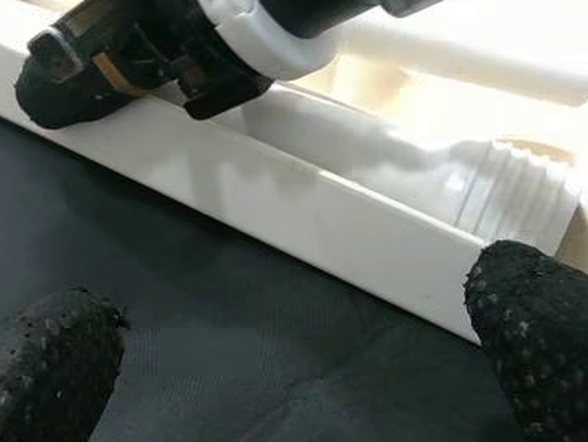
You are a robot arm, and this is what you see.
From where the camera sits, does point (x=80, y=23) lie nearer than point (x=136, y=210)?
Yes
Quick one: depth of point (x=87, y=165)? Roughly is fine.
24cm, roughly.
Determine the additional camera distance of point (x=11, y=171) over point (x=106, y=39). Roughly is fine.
About 7cm further away.
